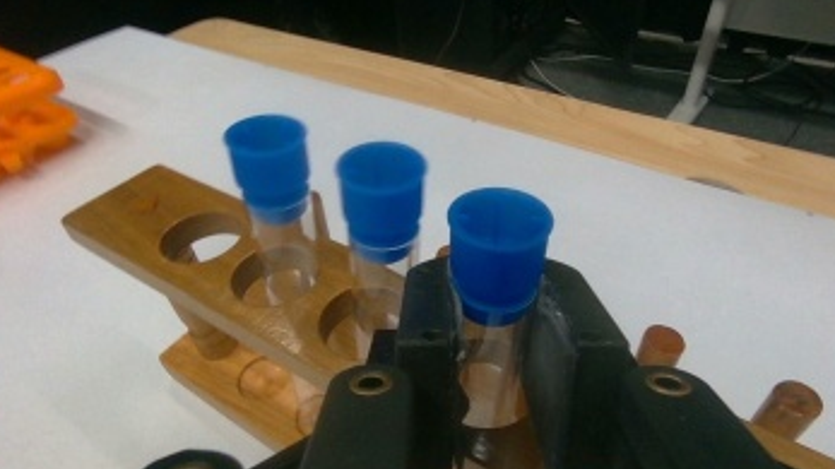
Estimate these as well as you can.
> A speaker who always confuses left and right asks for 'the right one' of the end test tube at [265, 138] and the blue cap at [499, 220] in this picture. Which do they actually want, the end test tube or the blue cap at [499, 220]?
the end test tube
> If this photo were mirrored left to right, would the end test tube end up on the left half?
no
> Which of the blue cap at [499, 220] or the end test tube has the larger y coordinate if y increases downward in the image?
the blue cap
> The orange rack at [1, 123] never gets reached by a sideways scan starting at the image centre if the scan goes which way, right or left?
right
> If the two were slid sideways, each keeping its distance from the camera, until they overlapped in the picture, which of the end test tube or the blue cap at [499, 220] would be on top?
the blue cap
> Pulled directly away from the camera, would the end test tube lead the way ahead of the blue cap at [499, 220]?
yes
